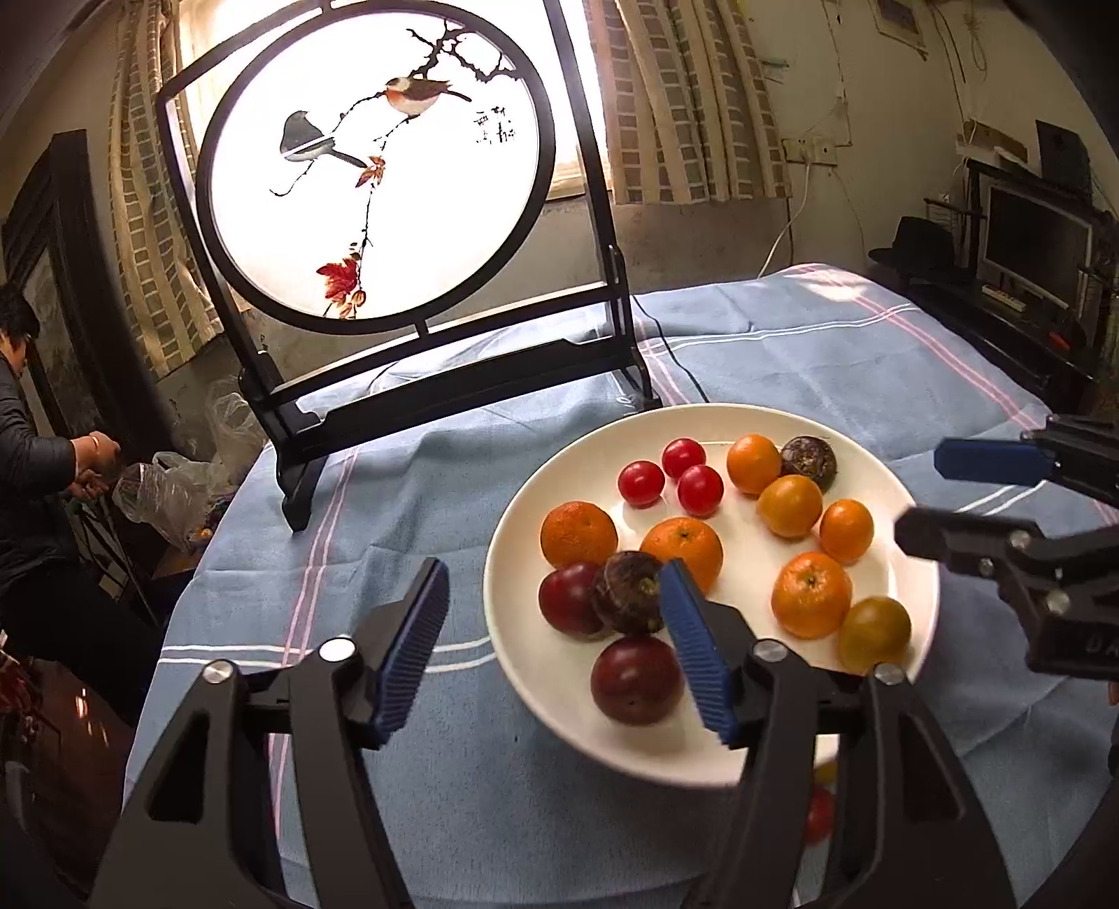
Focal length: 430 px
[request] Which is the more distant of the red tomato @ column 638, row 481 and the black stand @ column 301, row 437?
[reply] the black stand
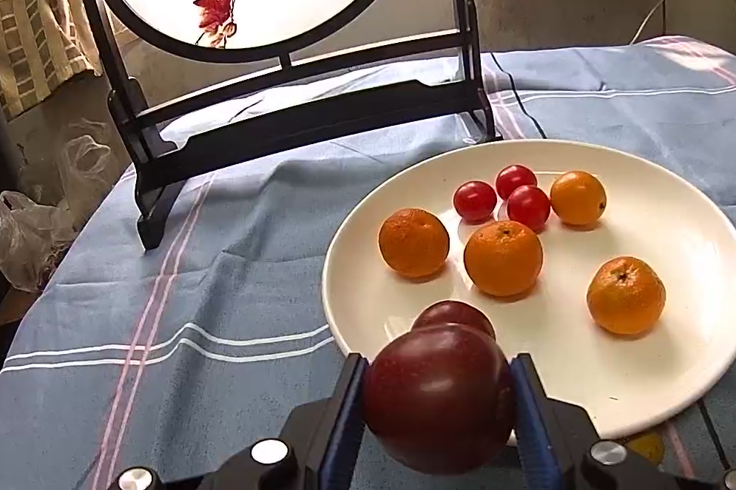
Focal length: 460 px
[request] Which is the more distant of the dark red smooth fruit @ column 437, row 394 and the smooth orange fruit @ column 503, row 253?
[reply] the smooth orange fruit
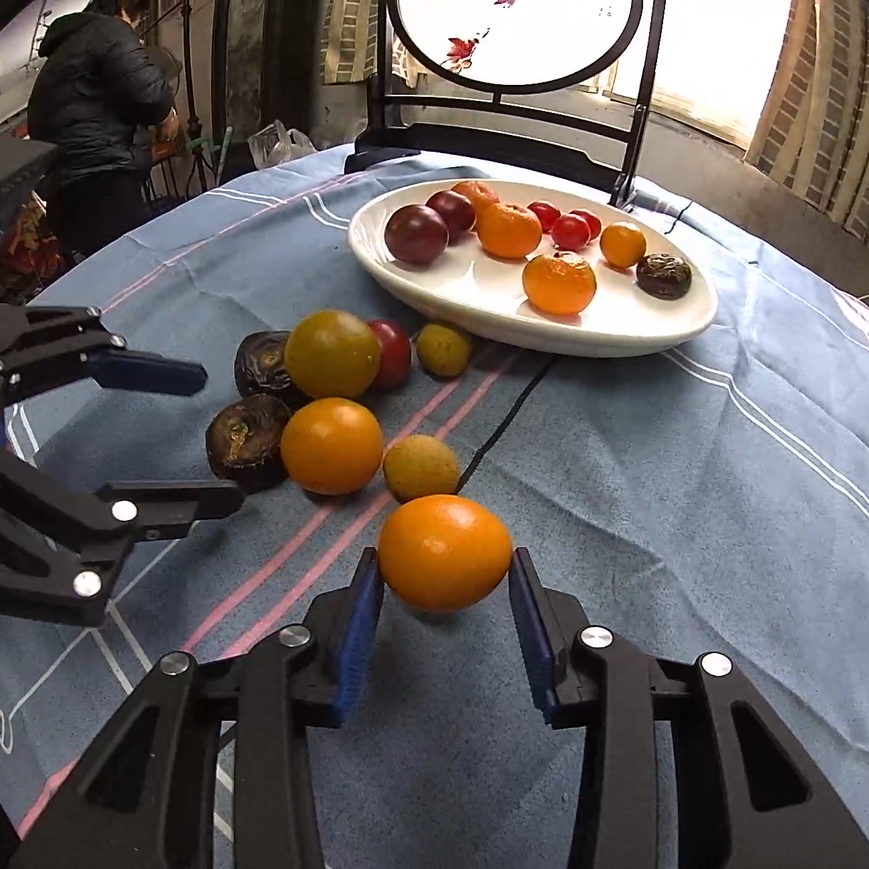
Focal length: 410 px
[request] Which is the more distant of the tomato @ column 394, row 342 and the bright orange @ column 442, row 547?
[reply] the tomato
